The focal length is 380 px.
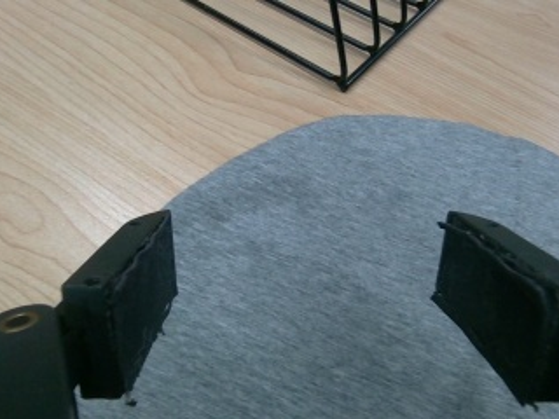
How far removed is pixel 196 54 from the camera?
0.20m

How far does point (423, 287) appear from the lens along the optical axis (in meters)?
0.14

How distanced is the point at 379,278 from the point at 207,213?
0.221ft

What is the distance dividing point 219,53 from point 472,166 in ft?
0.45

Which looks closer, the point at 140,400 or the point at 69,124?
the point at 140,400

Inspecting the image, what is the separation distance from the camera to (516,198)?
0.522 feet

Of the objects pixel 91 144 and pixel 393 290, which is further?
pixel 91 144

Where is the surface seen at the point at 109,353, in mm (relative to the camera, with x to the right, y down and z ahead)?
(-29, 24, 64)

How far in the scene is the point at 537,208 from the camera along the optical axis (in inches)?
6.19

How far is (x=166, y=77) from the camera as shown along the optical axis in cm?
18.7

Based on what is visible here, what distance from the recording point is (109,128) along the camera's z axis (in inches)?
6.57

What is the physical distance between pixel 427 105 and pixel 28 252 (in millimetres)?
187

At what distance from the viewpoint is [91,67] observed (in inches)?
7.32

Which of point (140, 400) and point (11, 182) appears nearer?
point (140, 400)

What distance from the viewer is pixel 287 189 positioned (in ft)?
0.49

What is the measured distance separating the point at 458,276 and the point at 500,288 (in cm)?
1.4

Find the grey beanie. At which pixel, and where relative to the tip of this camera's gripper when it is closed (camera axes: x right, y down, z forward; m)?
(357, 262), offset (0.021, 0.013, 0.027)

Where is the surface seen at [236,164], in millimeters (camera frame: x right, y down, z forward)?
(-17, -18, 150)
